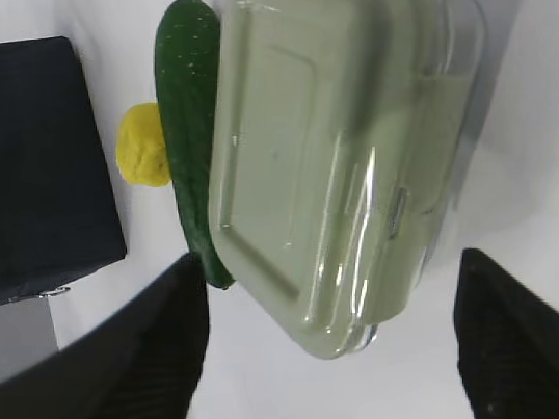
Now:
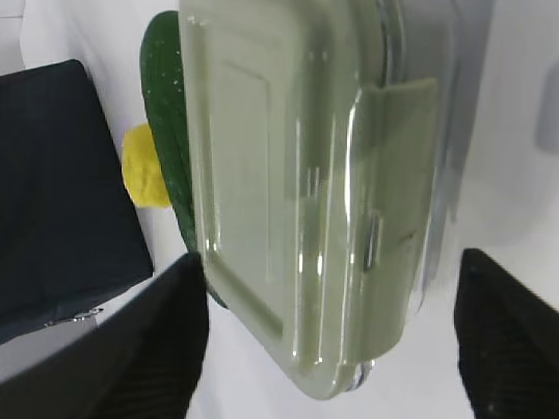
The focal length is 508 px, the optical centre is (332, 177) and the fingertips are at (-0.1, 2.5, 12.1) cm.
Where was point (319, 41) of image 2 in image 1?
[380, 32]
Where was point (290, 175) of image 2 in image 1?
[328, 151]
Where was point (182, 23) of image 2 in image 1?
[228, 7]
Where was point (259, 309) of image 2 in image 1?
[272, 276]
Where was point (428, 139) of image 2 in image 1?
[453, 129]
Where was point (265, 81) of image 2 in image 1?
[313, 65]
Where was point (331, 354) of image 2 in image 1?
[344, 316]
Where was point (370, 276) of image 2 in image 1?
[392, 243]
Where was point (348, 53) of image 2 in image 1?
[404, 45]
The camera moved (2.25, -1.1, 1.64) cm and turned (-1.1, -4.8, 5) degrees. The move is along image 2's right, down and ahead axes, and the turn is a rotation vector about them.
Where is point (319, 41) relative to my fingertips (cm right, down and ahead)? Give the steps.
Match in image 1: (380, 32)
Lens distortion: small
With the camera's turn undone = (380, 32) rotated by (1.1, 4.8, -5) degrees = (410, 14)
Disparity in x = 410 - 319 = 91 px
Pixels from centre = 410 - 332 = 78 px
Depth = (focal length * move right - pixels from centre * move ahead) / disparity = (508 * 2.25 - 78 * 1.64) / 91 = (1143 - 127.92) / 91 = 1015.08 / 91 = 11.2 cm
Right of the camera = (x - centre x) * depth / focal length = (319 - 332) * 11.2 / 508 = -0.3 cm
Down from the camera = (y - centre y) * depth / focal length = (41 - 177) * 11.2 / 508 = -3.0 cm
From the fingertips = (right, down, depth) - fingertips = (-0.3, -3.0, 11.2) - (-0.1, 2.5, 12.1) = (-0.2, -5.5, -0.9) cm
Would closing now pinch that exact spot? no
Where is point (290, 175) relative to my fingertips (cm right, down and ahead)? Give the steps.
Match in image 1: (328, 151)
Lens distortion: small
With the camera's turn undone = (328, 151) rotated by (1.1, 4.8, -5) degrees = (368, 140)
Disparity in x = 368 - 290 = 78 px
Pixels from centre = 368 - 332 = 36 px
Depth = (focal length * move right - pixels from centre * move ahead) / disparity = (508 * 2.25 - 36 * 1.64) / 78 = (1143 - 59.04) / 78 = 1083.96 / 78 = 13.9 cm
Right of the camera = (x - centre x) * depth / focal length = (290 - 332) * 13.9 / 508 = -1.1 cm
Down from the camera = (y - centre y) * depth / focal length = (175 - 177) * 13.9 / 508 = -0.1 cm
From the fingertips = (right, down, depth) - fingertips = (-1.1, -0.1, 13.9) - (-0.1, 2.5, 12.1) = (-1.0, -2.6, 1.8) cm
Would closing now pinch that exact spot? no
